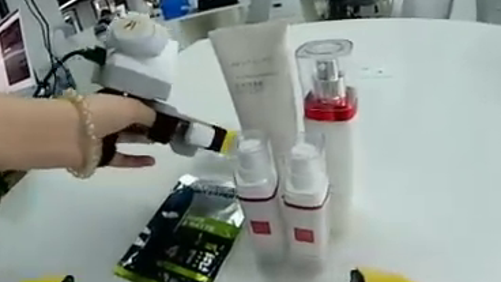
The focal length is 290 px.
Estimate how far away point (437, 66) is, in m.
0.460
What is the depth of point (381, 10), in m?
2.708
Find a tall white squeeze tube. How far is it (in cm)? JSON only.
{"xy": [252, 53], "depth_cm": 20.1}
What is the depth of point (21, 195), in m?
0.500
